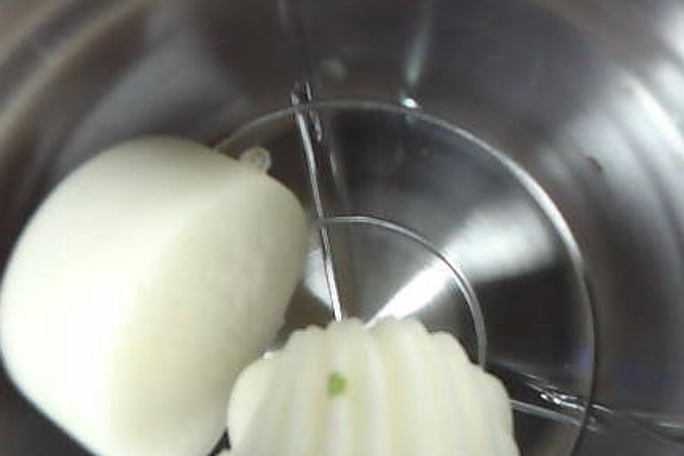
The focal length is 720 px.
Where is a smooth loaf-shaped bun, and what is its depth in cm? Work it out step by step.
Position in the image: (147, 297)
Endpoints: (67, 432), (220, 154)
Size in the image = √((220 − 67)² + (432 − 154)²) = 317 px
Actual size ≈ 5.2 cm
Distance from the camera = focal length × actual size ÷ size in the image = 720 × 5.2 ÷ 317 = 11.8 cm
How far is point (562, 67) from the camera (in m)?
0.118
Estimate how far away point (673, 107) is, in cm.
10.7
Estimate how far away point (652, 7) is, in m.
0.098
